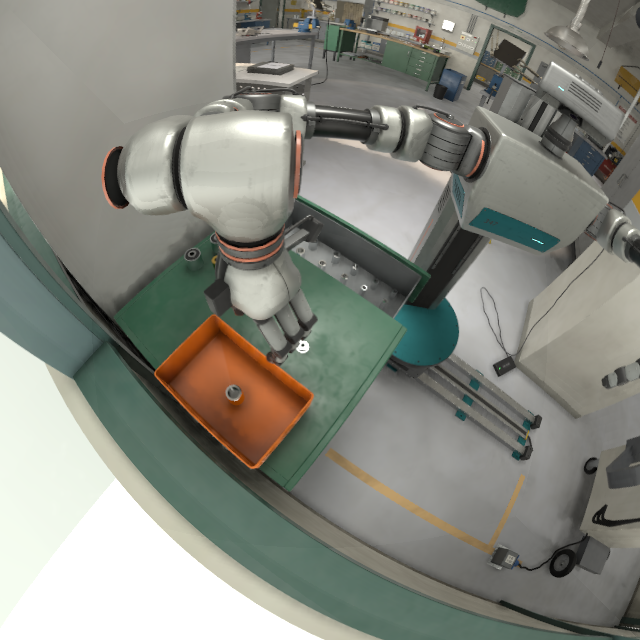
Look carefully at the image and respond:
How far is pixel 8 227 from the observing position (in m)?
0.21

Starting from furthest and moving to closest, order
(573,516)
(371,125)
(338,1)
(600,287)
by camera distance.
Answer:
(338,1)
(573,516)
(600,287)
(371,125)

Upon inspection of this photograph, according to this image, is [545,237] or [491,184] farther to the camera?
[545,237]

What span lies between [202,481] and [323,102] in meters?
3.92

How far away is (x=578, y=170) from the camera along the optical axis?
1.371ft

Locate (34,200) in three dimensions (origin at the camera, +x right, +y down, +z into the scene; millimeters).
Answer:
(-476, -199, 285)

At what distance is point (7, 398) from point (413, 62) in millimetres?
13127

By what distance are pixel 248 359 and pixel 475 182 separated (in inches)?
23.00

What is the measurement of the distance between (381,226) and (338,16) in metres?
8.69

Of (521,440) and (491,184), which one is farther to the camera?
(521,440)

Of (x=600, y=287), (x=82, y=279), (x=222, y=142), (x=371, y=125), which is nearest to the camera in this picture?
(x=222, y=142)

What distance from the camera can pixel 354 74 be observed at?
13.107ft

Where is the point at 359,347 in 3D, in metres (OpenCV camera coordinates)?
(0.082, 0.057, 0.595)

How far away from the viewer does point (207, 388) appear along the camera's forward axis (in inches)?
20.13

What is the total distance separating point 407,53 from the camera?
12.003 feet

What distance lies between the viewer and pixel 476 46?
4.10 m

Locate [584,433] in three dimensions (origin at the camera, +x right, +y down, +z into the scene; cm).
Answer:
(177.2, 76.0, 126.1)

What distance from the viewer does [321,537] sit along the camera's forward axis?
547 mm

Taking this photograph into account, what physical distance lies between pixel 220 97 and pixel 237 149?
1.788 ft

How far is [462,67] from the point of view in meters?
4.82

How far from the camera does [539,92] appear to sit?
1.058ft

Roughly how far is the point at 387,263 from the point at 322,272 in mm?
235

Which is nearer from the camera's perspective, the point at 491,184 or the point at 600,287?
the point at 491,184
